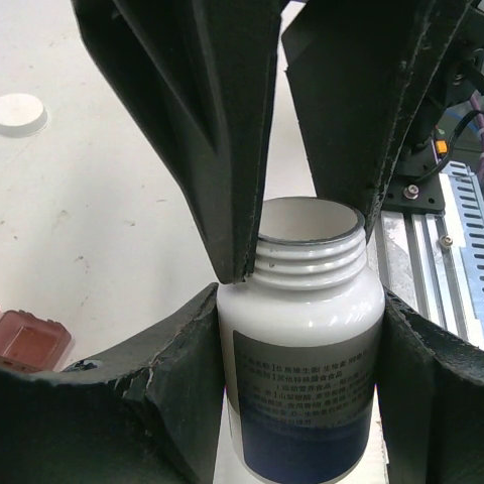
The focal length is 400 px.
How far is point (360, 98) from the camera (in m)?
0.107
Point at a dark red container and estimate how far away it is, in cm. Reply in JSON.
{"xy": [26, 343], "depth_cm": 22.7}
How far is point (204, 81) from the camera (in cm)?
7.9
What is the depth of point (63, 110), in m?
0.341
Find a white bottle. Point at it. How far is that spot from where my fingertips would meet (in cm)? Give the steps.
Where the fingertips would meet: at (302, 294), depth ≈ 14.9 cm
White bottle: at (299, 325), depth ≈ 9.9 cm
Forward = object depth − fingertip depth = 9.9 − 14.9 = -5.0 cm
Right of the fingertips ≈ -0.1 cm
Down from the fingertips ≈ 0.2 cm
Total distance = √(forward² + right² + down²) = √((-5.0)² + (-0.1)² + 0.2²) = 5.0 cm
